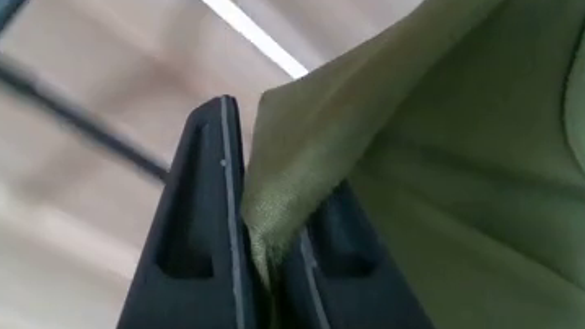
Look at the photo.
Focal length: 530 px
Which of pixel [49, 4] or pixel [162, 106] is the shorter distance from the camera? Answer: pixel [49, 4]
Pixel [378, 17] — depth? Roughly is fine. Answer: 30 inches
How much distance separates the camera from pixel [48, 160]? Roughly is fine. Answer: 28 inches
